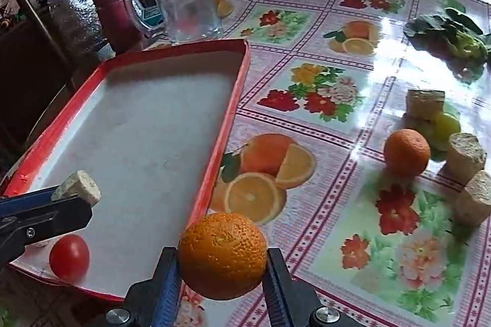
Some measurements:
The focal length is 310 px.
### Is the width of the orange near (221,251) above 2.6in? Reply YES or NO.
NO

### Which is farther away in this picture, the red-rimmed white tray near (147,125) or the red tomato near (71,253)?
That would be the red-rimmed white tray.

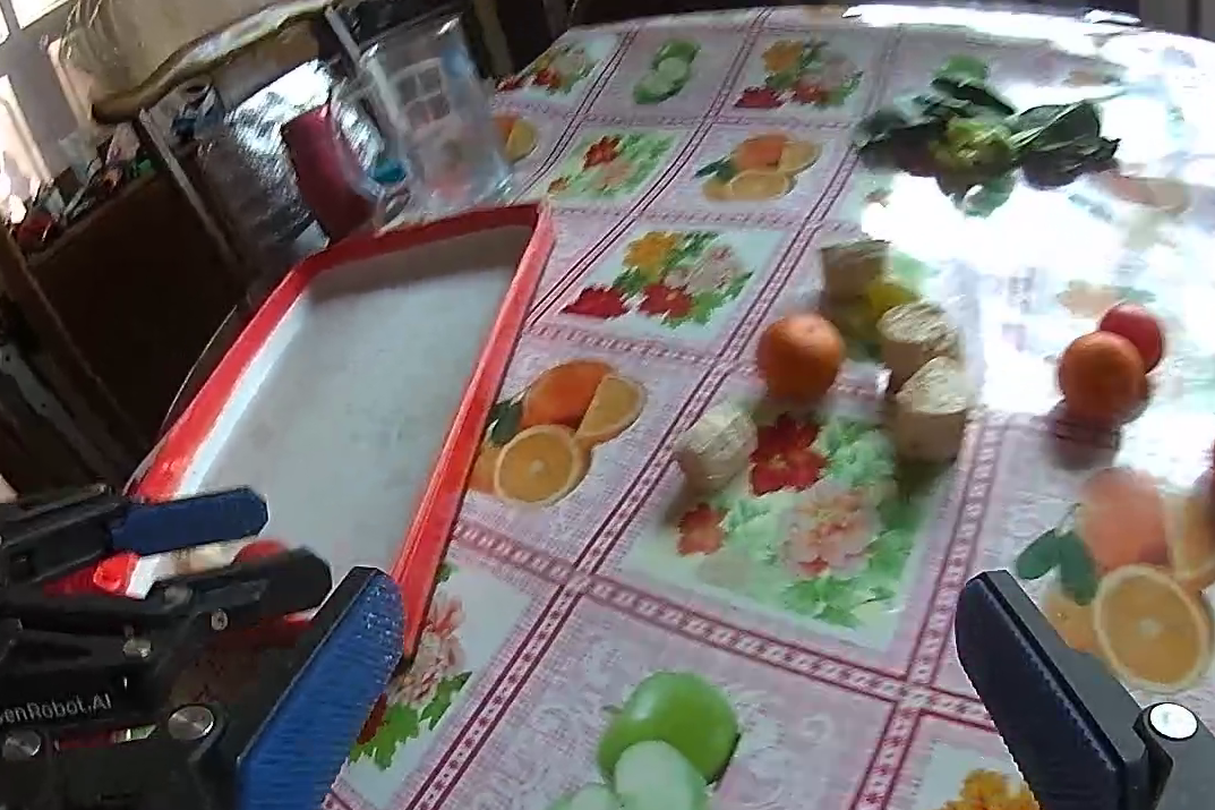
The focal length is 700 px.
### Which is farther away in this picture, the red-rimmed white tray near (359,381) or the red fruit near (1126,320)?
That would be the red-rimmed white tray.

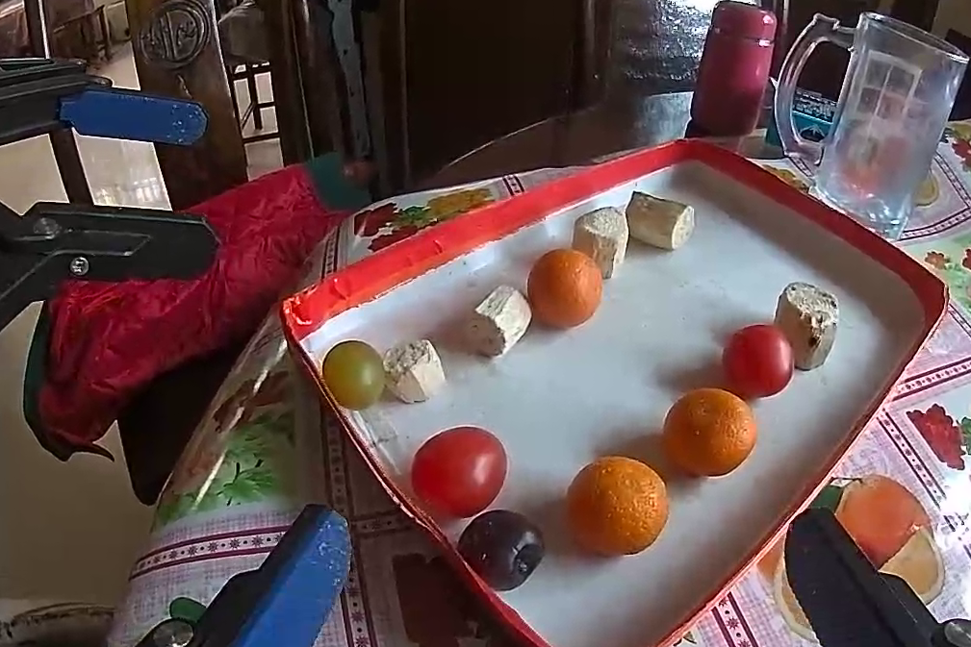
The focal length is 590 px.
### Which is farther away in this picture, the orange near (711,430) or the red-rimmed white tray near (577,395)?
That would be the red-rimmed white tray.

